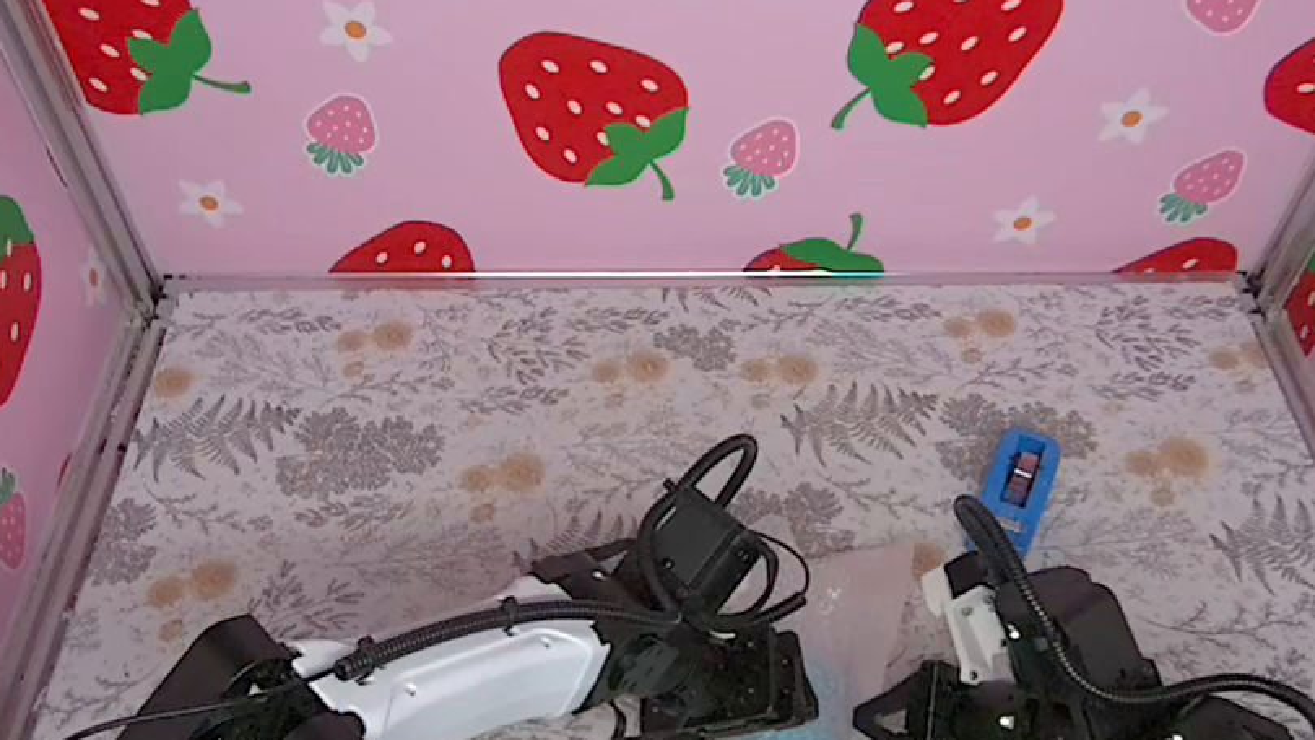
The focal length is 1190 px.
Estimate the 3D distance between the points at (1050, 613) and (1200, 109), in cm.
68.0
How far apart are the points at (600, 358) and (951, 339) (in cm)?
35.6
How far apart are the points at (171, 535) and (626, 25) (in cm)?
60.7
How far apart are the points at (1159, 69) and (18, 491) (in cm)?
109.8
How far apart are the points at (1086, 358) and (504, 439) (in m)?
0.583
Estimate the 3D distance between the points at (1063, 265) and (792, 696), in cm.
69.3
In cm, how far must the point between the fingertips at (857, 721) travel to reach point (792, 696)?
8.2
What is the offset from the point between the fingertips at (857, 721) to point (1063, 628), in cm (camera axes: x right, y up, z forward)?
8.1, 10.2, -18.6
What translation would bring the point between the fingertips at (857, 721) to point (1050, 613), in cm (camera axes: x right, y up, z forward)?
7.3, 11.0, -18.8
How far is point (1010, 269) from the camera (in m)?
1.273
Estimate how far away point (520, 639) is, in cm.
59.2
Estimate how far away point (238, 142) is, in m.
1.129
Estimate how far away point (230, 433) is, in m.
1.121
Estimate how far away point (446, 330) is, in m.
1.205
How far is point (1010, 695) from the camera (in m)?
0.732
